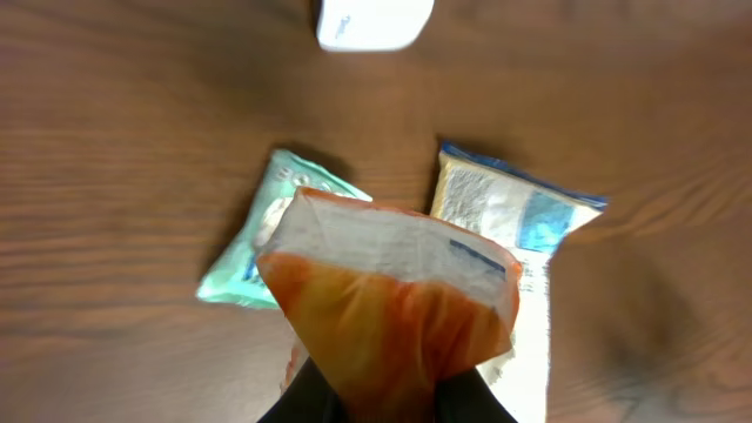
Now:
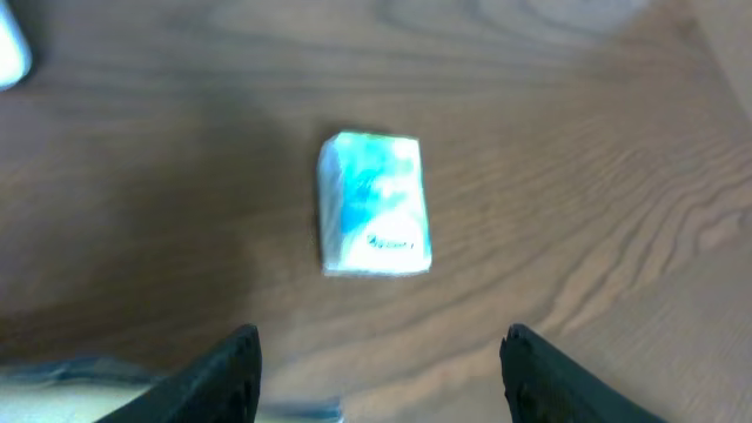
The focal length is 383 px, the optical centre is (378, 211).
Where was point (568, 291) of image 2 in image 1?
[636, 210]
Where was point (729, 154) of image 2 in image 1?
out of view
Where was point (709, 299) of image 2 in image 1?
[733, 241]
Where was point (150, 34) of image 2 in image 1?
[444, 22]
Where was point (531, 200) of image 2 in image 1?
[627, 150]
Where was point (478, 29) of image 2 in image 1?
[617, 26]
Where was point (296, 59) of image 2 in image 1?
[510, 42]
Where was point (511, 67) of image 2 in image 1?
[634, 57]
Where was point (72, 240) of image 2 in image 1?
[414, 128]
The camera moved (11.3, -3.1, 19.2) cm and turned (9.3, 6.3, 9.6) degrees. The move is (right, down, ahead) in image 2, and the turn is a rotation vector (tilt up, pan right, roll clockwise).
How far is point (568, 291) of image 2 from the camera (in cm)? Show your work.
Same point in image 1: (636, 210)
Lens distortion: small
With the camera's turn undone = (636, 210) rotated by (-9.3, -6.3, -9.6) degrees = (581, 233)
Shift in y = 233 − 291 = -58 px
Pixels from centre = 233 − 211 = 22 px
Depth = (focal length × move down − pixels from centre × move ahead) / shift = (383 × (-3.1) − 22 × 19.2) / (-58) = (-1187.3 − 422.4) / (-58) = -1609.7 / (-58) = 27.8 cm
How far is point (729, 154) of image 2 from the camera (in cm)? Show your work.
Same point in image 1: out of view, so can't triangulate
Estimated depth ≈ 44.8 cm
